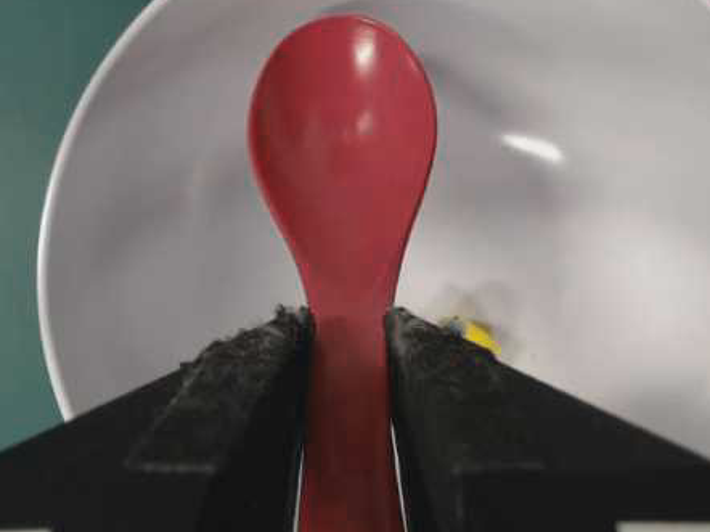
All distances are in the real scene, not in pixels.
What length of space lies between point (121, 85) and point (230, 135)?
0.034 m

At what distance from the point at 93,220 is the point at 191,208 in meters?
0.029

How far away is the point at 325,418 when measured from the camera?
157mm

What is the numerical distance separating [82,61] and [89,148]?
0.239 feet

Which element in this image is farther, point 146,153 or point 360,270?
point 146,153

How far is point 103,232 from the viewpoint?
0.749ft

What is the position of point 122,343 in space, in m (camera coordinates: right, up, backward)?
(-0.051, -0.017, -0.228)

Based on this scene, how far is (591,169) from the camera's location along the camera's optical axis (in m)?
0.254

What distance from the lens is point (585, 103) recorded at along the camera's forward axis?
247 mm

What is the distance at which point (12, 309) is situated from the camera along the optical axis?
0.283 meters

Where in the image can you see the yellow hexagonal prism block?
(477, 335)

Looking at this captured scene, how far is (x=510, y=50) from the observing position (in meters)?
0.246

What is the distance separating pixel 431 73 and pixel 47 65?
0.351 feet

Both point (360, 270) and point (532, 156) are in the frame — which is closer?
point (360, 270)

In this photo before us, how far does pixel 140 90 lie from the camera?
0.227 metres

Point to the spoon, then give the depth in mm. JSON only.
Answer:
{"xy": [342, 193], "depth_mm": 175}

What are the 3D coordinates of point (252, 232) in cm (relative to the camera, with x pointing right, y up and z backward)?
(-2.5, 0.8, -26.0)

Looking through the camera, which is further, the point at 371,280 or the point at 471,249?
the point at 471,249

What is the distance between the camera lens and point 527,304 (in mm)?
261
